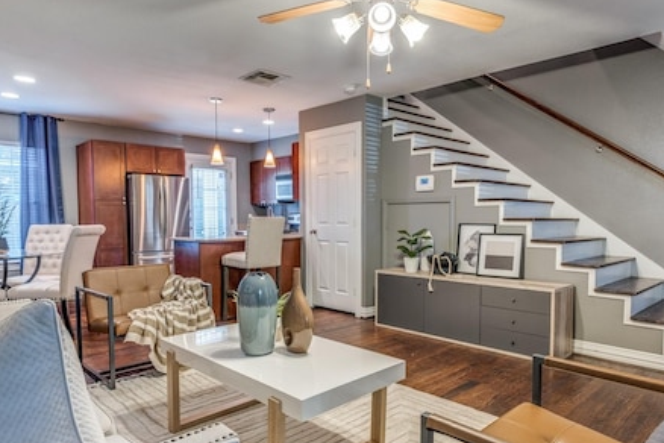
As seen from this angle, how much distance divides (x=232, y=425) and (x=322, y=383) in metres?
0.87

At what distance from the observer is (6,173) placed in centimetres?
562

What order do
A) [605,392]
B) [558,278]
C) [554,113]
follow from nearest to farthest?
[605,392] → [558,278] → [554,113]

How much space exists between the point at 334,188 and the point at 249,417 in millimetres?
2892

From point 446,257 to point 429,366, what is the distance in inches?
46.0

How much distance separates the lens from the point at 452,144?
4.88m

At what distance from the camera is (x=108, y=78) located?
13.4 feet

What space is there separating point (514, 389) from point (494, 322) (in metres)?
0.81

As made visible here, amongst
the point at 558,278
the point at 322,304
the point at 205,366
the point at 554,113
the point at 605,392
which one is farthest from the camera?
the point at 322,304

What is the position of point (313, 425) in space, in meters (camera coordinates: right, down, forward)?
(-0.09, 1.06, 2.39)

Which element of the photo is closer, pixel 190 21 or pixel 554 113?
pixel 190 21

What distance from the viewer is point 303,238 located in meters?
5.35

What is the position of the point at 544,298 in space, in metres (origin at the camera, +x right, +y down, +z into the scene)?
(1.60, 0.57, 3.27)

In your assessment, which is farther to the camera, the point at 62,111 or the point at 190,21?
the point at 62,111

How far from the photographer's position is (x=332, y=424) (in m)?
2.40

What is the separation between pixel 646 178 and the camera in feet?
12.2

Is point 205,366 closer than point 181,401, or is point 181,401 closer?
point 205,366

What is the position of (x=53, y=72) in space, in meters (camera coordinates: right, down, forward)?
(-2.34, -1.27, 3.93)

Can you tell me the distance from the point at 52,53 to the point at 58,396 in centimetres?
351

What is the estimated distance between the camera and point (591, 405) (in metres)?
2.55

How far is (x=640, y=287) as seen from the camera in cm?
339

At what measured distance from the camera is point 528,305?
336cm

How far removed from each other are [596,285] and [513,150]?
1.73 metres
